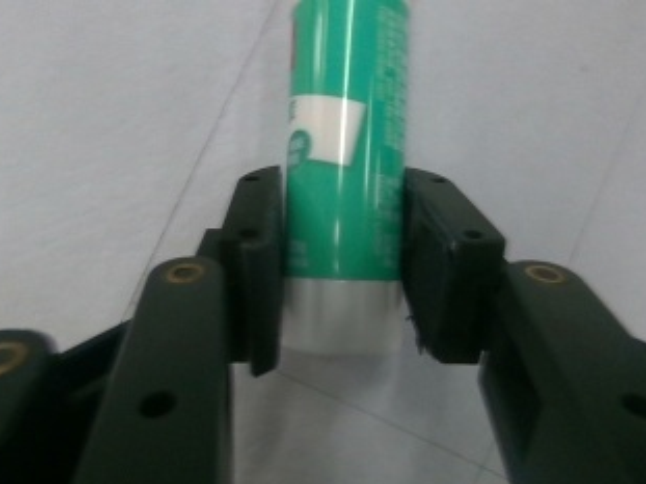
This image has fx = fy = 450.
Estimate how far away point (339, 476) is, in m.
0.11
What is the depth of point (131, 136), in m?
0.11
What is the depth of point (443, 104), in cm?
11.0
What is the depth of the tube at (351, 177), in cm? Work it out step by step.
Actual size ≈ 2.3 cm
Opposite edges: (288, 176), (402, 178)
Apparent size = √((402 - 288)² + (178 - 176)²) = 114 px
Distance from the camera = focal length × actual size / apparent size = 450 × 2.3 / 114 = 9.1 cm
